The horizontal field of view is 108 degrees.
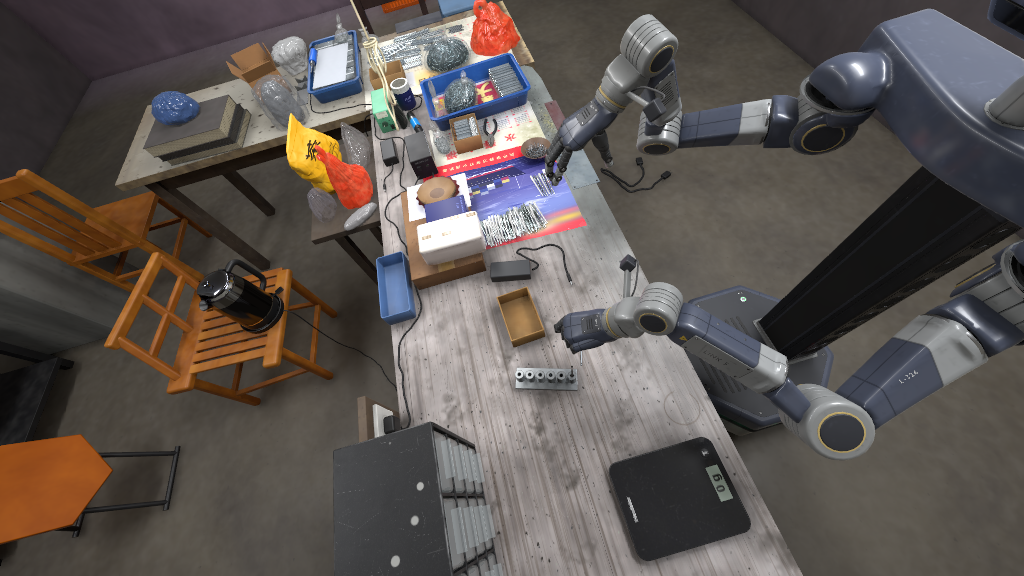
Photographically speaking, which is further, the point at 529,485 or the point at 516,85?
the point at 516,85

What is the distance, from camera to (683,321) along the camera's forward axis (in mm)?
586

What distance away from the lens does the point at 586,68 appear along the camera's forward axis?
2675mm

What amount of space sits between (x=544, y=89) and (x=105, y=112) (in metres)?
4.31

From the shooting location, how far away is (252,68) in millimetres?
1636

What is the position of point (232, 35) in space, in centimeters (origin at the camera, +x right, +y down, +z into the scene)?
(-274.1, -247.6, 367.9)

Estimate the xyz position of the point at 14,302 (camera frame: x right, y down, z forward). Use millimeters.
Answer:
(-2297, 67, 1732)

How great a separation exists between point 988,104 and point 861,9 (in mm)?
2254

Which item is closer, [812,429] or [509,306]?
[812,429]

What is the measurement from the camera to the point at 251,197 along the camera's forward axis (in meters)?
2.25

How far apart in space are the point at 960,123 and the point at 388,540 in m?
0.99

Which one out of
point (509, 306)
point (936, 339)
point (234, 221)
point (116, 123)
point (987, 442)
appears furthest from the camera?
point (116, 123)

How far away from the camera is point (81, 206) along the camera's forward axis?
1.66m

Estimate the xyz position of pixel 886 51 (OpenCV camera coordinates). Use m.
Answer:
(0.629, -0.397, 0.630)

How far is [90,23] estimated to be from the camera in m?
3.35

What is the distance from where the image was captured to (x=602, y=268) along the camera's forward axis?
1013mm

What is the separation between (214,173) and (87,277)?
1.11 metres

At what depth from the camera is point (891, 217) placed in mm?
802

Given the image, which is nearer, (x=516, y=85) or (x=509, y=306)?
(x=509, y=306)

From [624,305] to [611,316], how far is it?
1.16 inches

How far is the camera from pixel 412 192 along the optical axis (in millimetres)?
1173

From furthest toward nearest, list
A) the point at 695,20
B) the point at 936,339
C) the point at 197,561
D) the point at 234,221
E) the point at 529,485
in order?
the point at 695,20
the point at 234,221
the point at 197,561
the point at 529,485
the point at 936,339

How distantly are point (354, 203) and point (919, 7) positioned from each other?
2.69m
